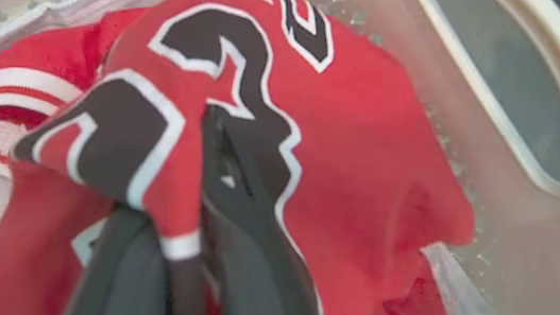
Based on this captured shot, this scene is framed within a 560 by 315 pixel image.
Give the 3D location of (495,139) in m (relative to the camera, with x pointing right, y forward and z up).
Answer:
(0.080, 0.212, 0.008)

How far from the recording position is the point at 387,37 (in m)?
0.225

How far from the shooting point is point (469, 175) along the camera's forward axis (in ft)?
0.754

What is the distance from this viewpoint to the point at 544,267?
0.216 m

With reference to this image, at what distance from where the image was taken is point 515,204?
0.718ft

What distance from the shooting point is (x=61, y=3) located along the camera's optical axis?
7.14 inches

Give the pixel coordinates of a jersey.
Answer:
[370, 152]

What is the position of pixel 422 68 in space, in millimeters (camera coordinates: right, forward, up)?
(57, 221, 37)

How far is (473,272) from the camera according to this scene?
0.242m

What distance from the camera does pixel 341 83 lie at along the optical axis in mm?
158

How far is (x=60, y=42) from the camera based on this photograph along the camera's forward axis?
0.600ft
